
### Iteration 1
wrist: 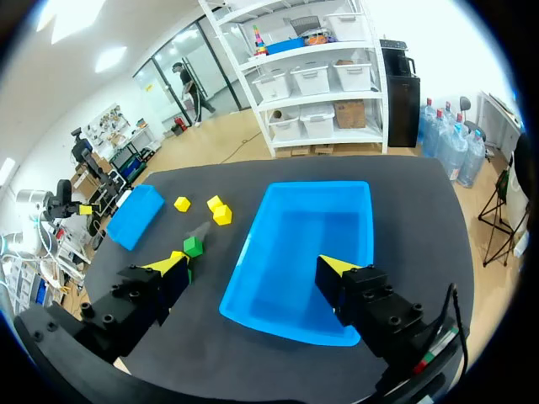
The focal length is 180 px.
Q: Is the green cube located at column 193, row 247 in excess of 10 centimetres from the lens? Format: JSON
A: {"result": true}

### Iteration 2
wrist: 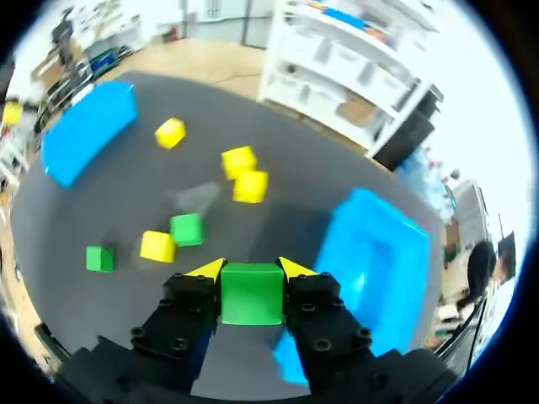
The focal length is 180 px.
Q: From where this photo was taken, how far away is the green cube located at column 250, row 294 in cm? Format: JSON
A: {"result_cm": 8.3}
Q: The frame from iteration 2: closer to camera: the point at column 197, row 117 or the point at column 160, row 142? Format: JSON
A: {"result": "point at column 160, row 142"}
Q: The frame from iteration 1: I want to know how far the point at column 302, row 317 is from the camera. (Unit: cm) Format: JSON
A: {"result_cm": 20.6}

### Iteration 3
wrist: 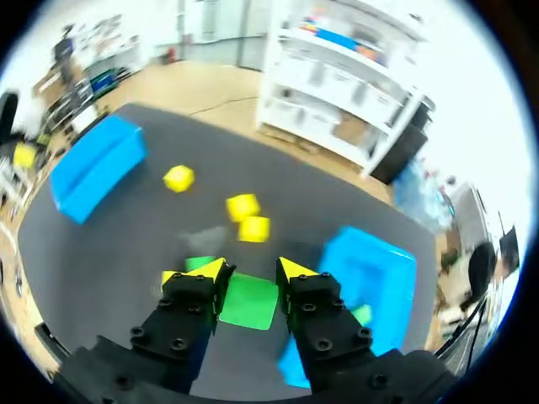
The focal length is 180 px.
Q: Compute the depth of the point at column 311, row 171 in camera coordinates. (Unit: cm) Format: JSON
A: {"result_cm": 37.3}
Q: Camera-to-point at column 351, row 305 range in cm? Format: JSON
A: {"result_cm": 22.3}
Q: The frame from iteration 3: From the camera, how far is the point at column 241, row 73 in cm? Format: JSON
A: {"result_cm": 237.1}
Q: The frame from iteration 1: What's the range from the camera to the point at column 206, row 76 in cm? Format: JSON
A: {"result_cm": 277.4}

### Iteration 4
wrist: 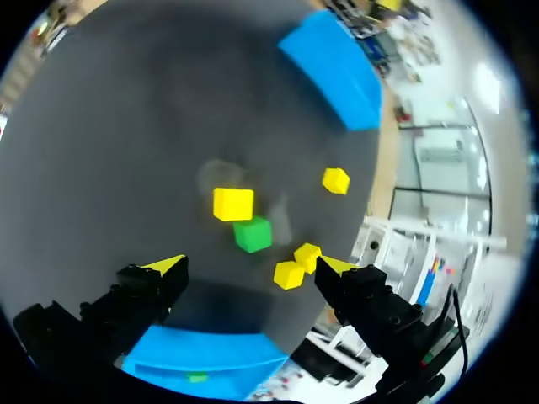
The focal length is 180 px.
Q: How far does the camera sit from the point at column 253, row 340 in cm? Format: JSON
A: {"result_cm": 20.4}

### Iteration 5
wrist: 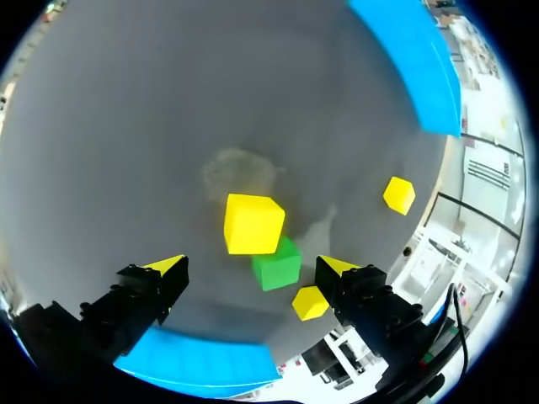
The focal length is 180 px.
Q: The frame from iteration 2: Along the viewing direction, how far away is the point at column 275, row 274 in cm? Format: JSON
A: {"result_cm": 8.7}
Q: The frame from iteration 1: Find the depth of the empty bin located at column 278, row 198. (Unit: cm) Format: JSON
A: {"result_cm": 31.9}
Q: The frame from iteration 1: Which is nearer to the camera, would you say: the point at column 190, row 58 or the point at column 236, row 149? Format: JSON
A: {"result": "point at column 236, row 149"}
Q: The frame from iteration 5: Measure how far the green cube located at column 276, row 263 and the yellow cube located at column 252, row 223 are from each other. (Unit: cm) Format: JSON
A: {"result_cm": 3.3}
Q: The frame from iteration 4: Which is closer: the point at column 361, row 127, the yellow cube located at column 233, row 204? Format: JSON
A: {"result": "yellow cube located at column 233, row 204"}
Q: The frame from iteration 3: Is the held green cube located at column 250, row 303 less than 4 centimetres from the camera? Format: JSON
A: {"result": false}
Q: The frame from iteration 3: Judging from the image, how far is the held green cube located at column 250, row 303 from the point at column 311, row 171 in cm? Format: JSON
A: {"result_cm": 32.4}
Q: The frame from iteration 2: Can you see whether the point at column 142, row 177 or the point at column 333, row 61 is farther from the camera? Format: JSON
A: {"result": "point at column 333, row 61"}
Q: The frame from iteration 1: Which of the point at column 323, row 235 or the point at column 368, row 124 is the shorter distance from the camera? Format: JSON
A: {"result": "point at column 323, row 235"}
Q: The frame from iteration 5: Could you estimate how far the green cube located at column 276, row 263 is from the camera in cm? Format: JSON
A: {"result_cm": 10.7}
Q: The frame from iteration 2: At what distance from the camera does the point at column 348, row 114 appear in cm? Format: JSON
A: {"result_cm": 124.9}
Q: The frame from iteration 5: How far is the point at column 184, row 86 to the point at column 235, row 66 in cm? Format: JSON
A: {"result_cm": 3.4}
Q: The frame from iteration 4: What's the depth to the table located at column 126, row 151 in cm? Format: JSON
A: {"result_cm": 13.0}
